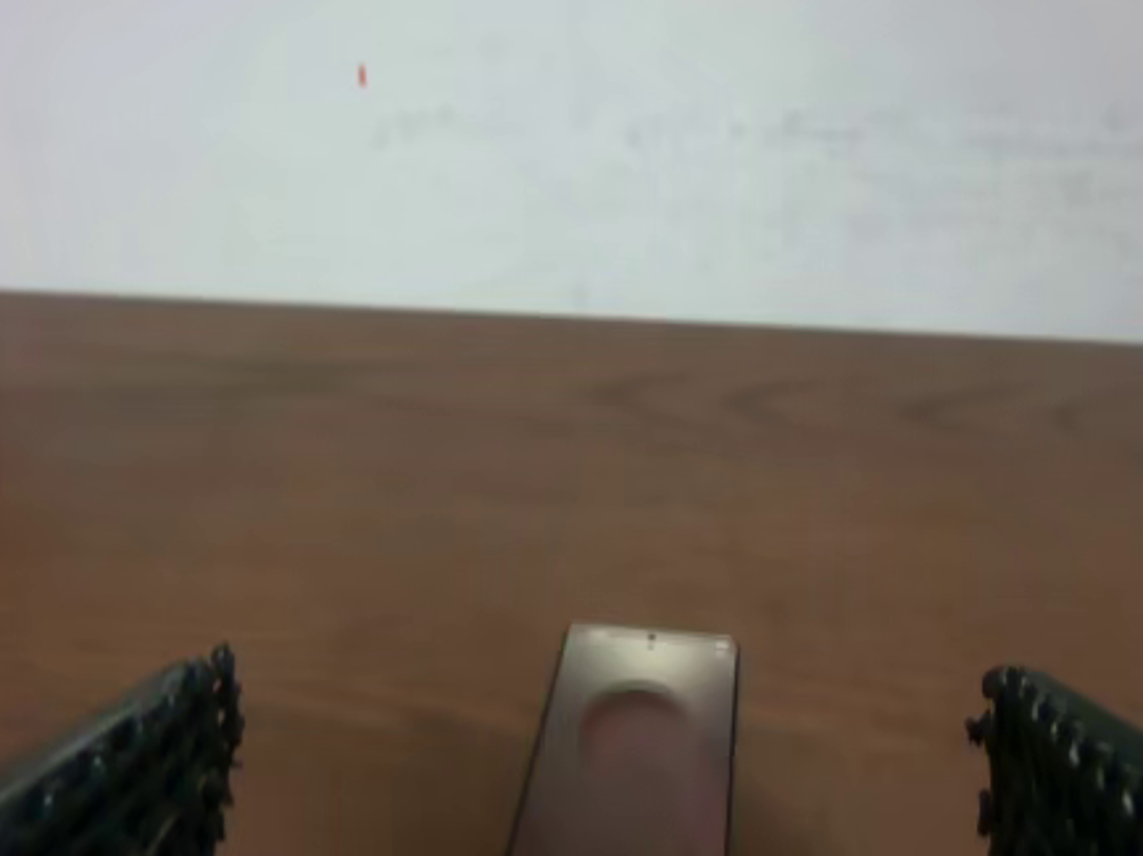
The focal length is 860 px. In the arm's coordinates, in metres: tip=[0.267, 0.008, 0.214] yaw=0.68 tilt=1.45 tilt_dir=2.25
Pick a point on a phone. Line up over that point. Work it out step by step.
Phone: at (620, 820)
Going straight down, the gripper lands: below the picture
Offset right in the picture ≈ 0.004 m
Offset up in the picture ≈ 0.114 m
Picture right, in the arm's axes = (cos(yaw), sin(yaw)) = (cos(0.68), sin(0.68)) = (0.778, 0.629)
Picture up, in the arm's axes = (-sin(yaw), cos(yaw)) = (-0.629, 0.778)
Move = offset right · picture right + offset up · picture up = 0.004 · (0.778, 0.629) + 0.114 · (-0.629, 0.778) = (-0.069, 0.091) m
Target = tip + move = (0.267, 0.008) + (-0.069, 0.091) = (0.198, 0.099) m
Length of the move = √((-0.069)² + 0.091²) = 0.114 m
Lined up before the move (within 0.02 m)? 0.114 ≥ 0.02, so no
